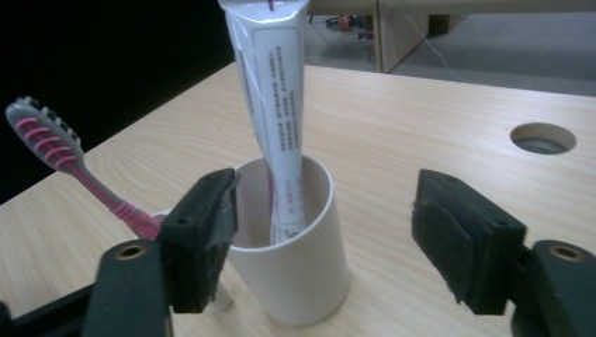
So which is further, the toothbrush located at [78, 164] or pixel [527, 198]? pixel [527, 198]
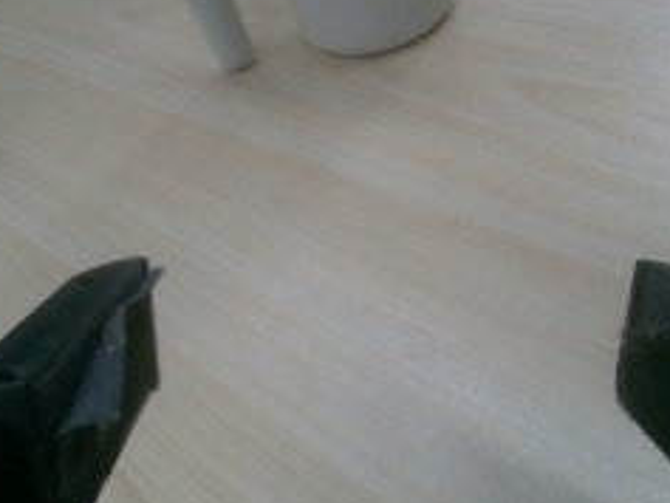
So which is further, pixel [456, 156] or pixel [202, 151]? pixel [202, 151]
